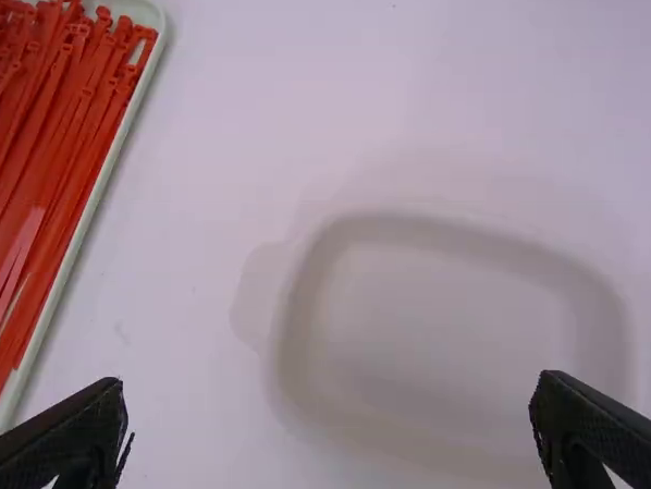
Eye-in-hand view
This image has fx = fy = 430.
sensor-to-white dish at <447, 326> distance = 27 cm
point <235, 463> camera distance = 26 cm
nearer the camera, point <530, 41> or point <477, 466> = point <477, 466>
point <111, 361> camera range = 28 cm
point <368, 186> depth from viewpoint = 29 cm
